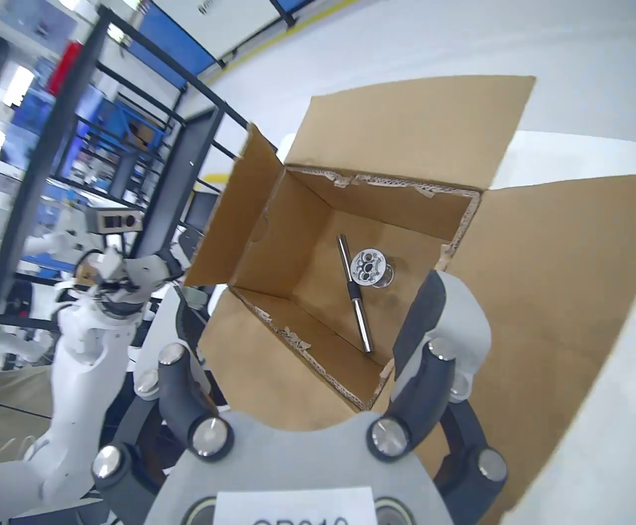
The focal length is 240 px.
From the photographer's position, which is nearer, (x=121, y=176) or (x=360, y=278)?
(x=360, y=278)

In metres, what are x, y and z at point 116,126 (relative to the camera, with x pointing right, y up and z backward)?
(-1.736, 1.176, -2.049)

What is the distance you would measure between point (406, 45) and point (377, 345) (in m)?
1.728

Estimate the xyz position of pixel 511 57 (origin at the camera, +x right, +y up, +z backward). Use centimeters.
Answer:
(87.6, 88.2, -94.9)

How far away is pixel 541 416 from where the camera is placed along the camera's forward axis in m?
0.141

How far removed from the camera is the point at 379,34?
4.860 feet

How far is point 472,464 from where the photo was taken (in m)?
0.065

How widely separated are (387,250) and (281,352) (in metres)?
0.243

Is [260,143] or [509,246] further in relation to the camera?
[260,143]

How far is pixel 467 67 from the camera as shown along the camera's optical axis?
1.062 metres

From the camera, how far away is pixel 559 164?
29.7 cm

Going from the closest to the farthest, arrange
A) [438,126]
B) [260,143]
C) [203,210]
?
[438,126], [260,143], [203,210]

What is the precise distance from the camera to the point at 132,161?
126.9cm

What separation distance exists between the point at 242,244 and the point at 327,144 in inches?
8.21

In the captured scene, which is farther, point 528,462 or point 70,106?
point 70,106

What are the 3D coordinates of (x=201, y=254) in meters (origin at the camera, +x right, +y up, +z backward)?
(-0.161, 0.004, -0.355)

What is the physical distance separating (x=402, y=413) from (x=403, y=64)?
1743 millimetres

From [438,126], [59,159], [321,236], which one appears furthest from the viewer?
[59,159]

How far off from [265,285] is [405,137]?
33.5 centimetres

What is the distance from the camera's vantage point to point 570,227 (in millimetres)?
159

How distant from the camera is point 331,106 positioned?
0.367 meters

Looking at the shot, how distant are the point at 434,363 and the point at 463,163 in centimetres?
22.8

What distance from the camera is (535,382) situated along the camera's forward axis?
14.7 centimetres
